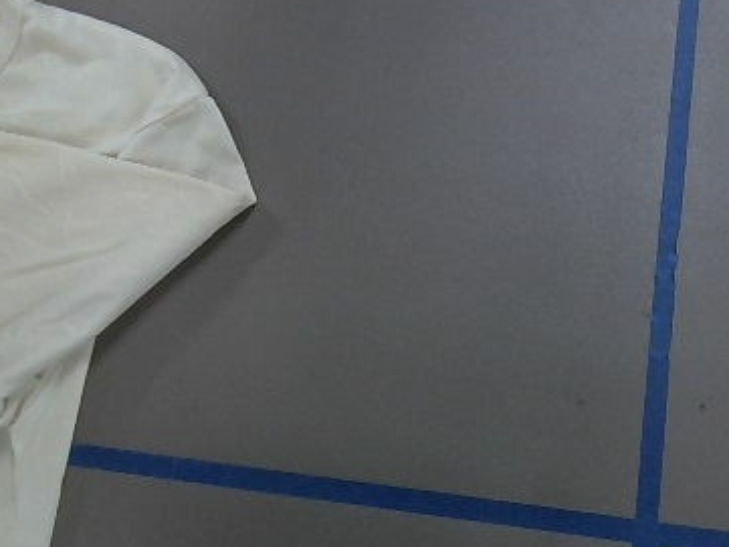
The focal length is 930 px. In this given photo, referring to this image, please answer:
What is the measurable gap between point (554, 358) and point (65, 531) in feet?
0.748

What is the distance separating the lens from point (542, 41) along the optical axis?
46.3cm

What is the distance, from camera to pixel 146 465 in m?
0.436

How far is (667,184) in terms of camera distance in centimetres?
43.5

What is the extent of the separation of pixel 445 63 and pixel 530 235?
10.0 cm

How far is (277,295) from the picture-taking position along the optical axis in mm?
448

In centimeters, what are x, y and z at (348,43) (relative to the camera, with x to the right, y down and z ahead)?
(-0.8, -11.8, 47.7)

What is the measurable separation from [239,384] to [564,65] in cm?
22.1

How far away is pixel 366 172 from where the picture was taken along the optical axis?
1.500 feet

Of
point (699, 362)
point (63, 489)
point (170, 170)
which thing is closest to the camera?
point (699, 362)

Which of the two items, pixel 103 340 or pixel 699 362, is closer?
pixel 699 362

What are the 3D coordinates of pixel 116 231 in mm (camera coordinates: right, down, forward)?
(-117, -21, 461)

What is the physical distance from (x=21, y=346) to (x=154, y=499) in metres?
0.091

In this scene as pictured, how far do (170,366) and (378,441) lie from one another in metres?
0.103

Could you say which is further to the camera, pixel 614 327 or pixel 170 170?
pixel 170 170

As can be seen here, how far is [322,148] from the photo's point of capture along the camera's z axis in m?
0.464

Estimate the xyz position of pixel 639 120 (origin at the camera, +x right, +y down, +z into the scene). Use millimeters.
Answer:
(135, -76, 445)

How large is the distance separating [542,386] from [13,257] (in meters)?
0.259

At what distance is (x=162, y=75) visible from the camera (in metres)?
0.485

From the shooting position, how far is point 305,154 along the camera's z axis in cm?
46.4

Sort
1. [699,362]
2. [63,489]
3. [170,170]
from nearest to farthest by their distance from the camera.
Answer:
[699,362], [63,489], [170,170]

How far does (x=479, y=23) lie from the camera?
1.542ft

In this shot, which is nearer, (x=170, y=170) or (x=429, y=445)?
(x=429, y=445)
